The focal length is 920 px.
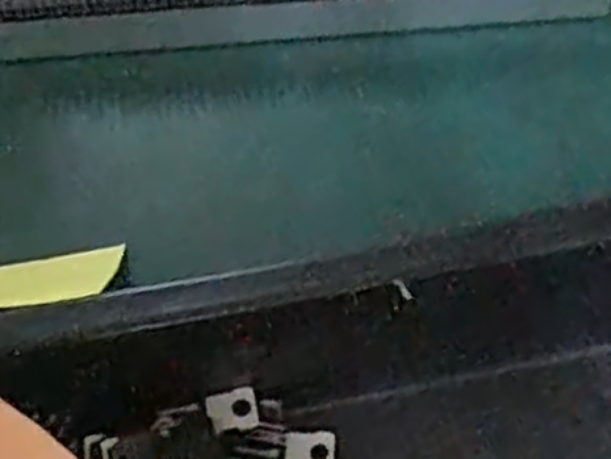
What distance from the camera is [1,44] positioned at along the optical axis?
45.6cm

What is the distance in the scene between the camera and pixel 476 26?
1.517ft

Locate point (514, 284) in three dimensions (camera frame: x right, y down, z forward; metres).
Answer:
(0.078, 0.020, 0.348)

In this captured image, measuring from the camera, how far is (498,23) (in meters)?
0.46

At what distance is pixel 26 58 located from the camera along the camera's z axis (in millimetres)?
461

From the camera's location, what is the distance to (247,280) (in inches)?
11.70

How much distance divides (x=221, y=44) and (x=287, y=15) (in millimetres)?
36

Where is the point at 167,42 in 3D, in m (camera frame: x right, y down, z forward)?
(-0.069, -0.094, 0.460)

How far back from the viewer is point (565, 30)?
1.513ft

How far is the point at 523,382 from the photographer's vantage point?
346mm

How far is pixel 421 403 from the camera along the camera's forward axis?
0.34 metres

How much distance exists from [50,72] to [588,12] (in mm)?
274

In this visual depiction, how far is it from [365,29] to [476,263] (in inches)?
6.44

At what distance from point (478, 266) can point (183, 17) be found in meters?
0.20

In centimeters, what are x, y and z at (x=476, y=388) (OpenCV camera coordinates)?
(6.3, 5.8, 34.5)

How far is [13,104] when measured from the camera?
1.541 feet
